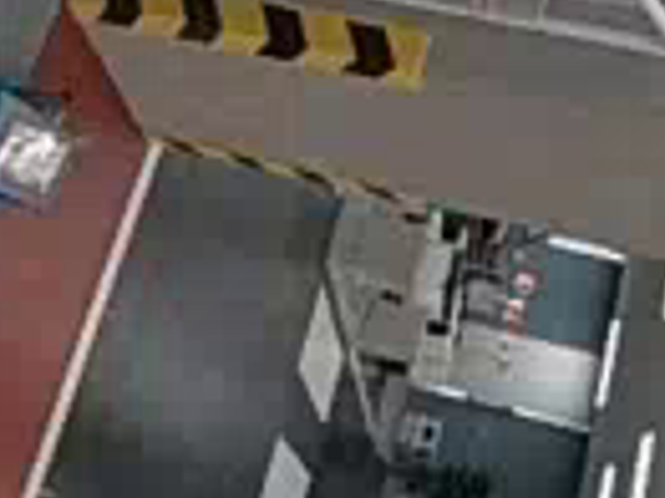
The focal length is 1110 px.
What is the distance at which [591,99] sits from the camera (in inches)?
86.83

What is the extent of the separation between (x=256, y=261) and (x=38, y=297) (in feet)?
7.39

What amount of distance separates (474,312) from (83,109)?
8.36 meters

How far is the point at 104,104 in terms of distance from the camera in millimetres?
2801

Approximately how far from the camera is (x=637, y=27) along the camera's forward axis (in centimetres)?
221.5

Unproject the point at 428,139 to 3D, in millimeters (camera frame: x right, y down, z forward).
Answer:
(215, -254, 2563)

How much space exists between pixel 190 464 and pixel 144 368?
1.07 m

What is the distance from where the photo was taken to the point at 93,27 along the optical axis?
8.111 feet

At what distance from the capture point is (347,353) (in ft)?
27.84

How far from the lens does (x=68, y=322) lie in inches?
117.18

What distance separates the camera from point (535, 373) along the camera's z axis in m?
11.38

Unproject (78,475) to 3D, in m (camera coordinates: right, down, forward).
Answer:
(-0.762, 0.669, 3.302)

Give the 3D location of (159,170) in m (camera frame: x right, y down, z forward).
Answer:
(-0.534, -0.242, 3.342)

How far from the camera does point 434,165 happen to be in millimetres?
2708

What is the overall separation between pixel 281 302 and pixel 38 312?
2989mm

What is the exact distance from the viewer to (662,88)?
219.1cm
